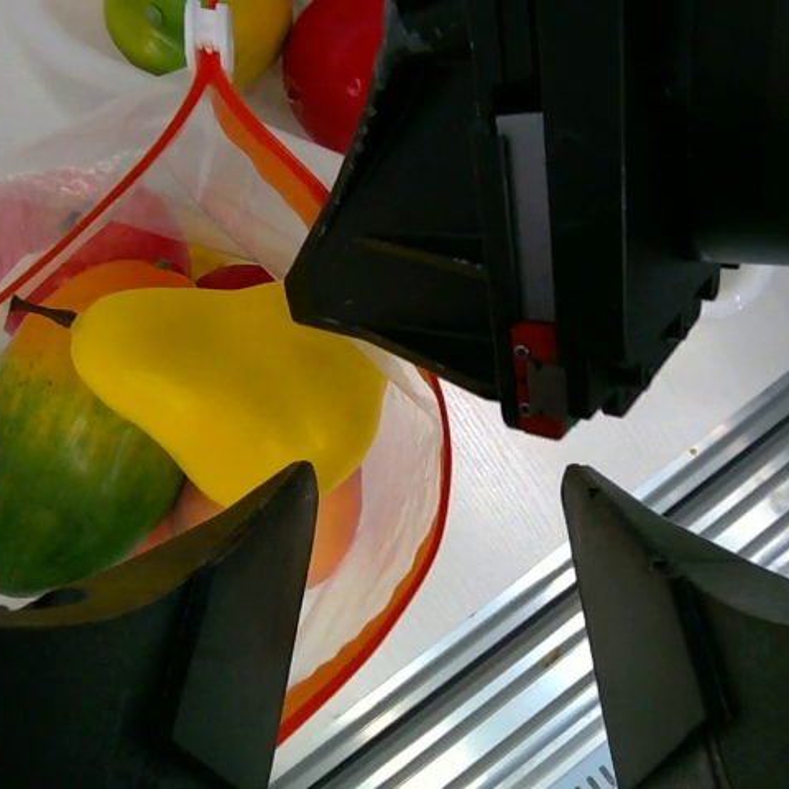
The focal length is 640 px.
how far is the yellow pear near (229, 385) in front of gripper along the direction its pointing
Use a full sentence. For the fingertips to be even with the yellow pear near (229, 385), the arm must advance 4.0 centimeters.
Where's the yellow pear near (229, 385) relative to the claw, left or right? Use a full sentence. To bring the tool in line with the yellow pear near (229, 385), nudge it left.
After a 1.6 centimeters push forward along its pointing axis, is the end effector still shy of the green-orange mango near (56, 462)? Yes.
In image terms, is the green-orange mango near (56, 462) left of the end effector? Yes.
